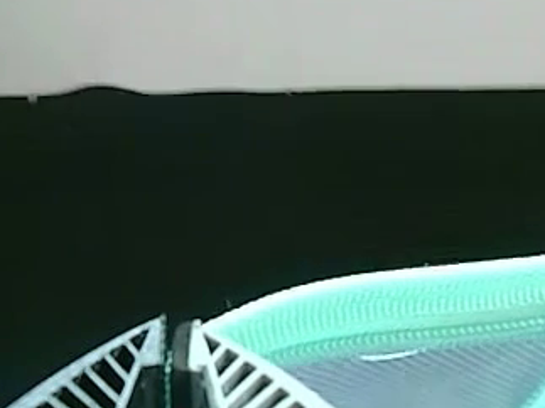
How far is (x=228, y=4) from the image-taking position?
528 millimetres

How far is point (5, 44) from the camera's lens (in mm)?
532

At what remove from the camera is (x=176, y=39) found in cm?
53.0

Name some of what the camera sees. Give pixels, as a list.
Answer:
- mint-green pouch (496, 368)

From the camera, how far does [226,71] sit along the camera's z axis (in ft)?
1.73

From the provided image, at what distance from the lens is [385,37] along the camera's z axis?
522 millimetres

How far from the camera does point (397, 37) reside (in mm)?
521
